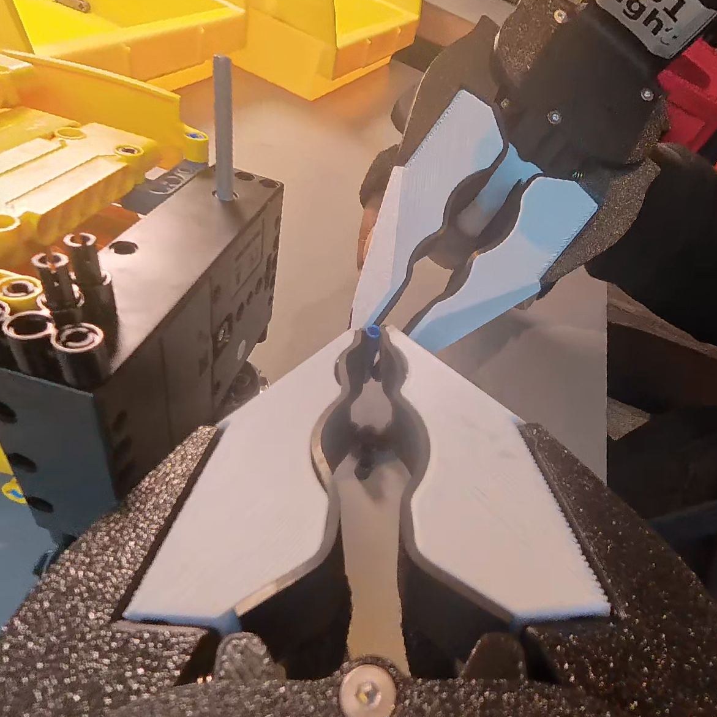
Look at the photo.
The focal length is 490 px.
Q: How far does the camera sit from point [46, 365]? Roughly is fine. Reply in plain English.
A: Seen from the camera, point [46, 365] lies at a depth of 9 centimeters.
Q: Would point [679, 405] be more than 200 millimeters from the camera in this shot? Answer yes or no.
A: yes
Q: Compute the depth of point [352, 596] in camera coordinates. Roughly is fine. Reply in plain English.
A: Looking through the camera, point [352, 596] is about 17 centimeters away.
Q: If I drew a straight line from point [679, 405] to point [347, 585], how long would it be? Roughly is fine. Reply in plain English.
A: From point [679, 405] to point [347, 585] it is 34 centimeters.
